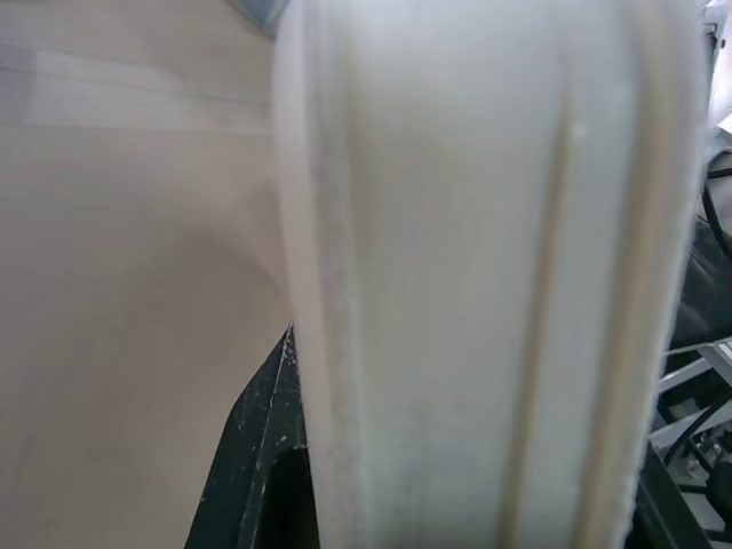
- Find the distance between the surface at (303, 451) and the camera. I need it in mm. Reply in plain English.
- The z-distance from the camera to the surface at (303, 451) is 63 millimetres.
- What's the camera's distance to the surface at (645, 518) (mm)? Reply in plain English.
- The surface at (645, 518) sits 63 millimetres from the camera.
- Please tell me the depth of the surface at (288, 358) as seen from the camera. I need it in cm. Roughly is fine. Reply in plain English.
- Measured from the camera, the surface at (288, 358) is 7 centimetres away.
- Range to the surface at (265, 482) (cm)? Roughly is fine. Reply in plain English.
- The surface at (265, 482) sits 6 centimetres from the camera.
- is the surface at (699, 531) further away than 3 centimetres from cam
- Yes
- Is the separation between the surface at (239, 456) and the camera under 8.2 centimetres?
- Yes
